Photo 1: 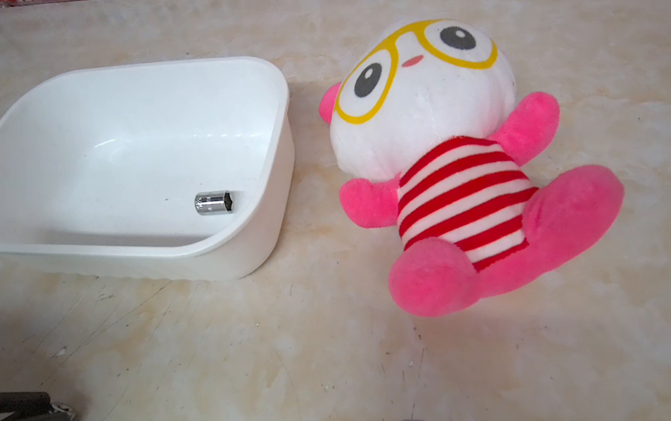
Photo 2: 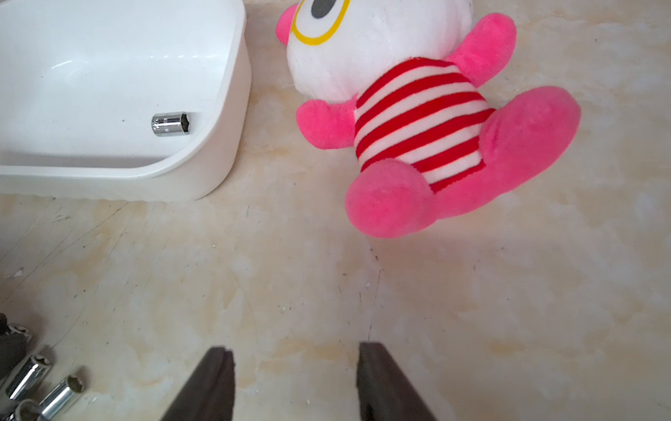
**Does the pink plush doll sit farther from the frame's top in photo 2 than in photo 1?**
no

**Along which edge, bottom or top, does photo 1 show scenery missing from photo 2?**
top

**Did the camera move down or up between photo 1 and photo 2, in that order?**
down

